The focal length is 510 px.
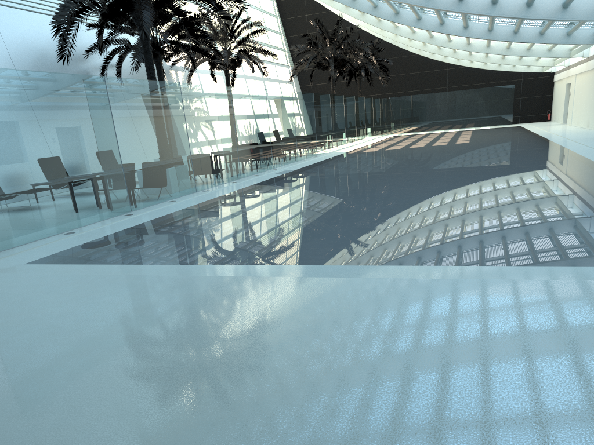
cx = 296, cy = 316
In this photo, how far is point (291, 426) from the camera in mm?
2626

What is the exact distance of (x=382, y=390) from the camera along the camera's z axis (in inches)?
114

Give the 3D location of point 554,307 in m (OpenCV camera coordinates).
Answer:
(1.95, -0.07, 3.82)

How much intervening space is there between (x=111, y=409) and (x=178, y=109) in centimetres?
1112

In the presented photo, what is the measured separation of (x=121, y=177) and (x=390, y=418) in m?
9.50

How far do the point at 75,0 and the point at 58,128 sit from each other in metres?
4.92

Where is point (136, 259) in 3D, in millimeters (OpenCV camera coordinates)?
(-2144, -755, 6736)

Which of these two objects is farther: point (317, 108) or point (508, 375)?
point (317, 108)

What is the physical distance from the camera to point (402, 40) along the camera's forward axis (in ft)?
104

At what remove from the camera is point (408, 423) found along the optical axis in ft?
8.41

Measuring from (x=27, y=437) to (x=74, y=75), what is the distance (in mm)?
8541

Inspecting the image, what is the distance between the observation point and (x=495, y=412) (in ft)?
8.49

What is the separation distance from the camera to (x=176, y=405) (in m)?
2.94

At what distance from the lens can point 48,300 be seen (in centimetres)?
517

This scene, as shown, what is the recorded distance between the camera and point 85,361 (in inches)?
143

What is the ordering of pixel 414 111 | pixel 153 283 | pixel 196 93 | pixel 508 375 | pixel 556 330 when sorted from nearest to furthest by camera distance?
pixel 508 375 → pixel 556 330 → pixel 153 283 → pixel 196 93 → pixel 414 111

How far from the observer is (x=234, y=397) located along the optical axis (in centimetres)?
296

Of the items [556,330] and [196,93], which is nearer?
[556,330]

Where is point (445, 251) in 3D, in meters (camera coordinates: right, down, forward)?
(1.69, -0.74, 5.76)

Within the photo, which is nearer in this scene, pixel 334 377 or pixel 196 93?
pixel 334 377

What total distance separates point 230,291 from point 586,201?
19.8 ft

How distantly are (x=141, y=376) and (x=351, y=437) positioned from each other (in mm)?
1558

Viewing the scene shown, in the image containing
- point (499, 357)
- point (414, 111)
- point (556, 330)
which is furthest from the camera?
point (414, 111)
